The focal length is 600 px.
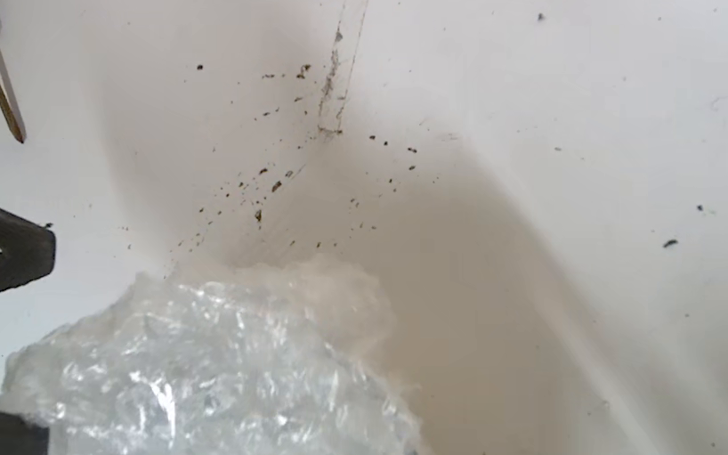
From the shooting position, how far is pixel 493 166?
7.92 inches

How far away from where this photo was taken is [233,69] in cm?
26.6

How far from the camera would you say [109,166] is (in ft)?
0.932

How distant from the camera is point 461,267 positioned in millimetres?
197

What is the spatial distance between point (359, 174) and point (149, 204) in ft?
0.340

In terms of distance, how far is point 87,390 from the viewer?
0.164m

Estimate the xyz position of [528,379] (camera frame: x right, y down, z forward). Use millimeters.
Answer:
(48, 41, 180)

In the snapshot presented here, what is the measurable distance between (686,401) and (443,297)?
0.071 meters

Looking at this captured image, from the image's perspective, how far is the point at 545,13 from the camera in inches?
8.19

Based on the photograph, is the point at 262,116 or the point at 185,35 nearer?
the point at 262,116

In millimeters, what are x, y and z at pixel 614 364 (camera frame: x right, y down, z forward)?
(69, 35, 171)

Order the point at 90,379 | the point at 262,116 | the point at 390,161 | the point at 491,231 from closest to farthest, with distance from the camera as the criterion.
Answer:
the point at 90,379 → the point at 491,231 → the point at 390,161 → the point at 262,116

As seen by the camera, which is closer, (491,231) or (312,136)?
(491,231)

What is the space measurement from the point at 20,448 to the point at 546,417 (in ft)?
0.466

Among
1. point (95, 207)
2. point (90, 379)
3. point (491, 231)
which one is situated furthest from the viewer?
point (95, 207)

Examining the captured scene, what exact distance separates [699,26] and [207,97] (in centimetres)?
19.2

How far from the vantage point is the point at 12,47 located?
0.354 m

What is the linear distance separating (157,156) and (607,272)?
0.642 feet

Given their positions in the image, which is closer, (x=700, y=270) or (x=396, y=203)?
(x=700, y=270)

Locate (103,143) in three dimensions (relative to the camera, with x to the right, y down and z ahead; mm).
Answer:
(-130, -39, 291)

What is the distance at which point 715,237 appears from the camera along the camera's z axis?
0.555 feet

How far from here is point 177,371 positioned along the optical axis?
0.529ft

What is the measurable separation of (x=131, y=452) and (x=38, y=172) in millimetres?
201
